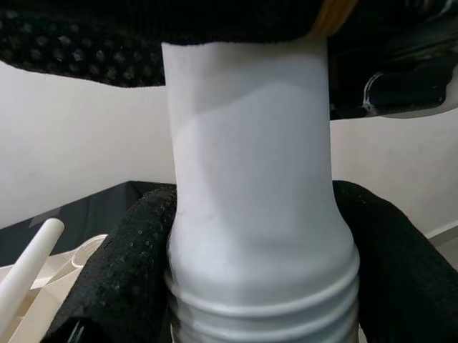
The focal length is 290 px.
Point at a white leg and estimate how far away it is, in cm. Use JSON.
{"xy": [265, 261], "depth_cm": 5.7}
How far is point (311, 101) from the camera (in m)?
0.06
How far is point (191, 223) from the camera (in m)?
0.06
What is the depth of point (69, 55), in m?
0.08
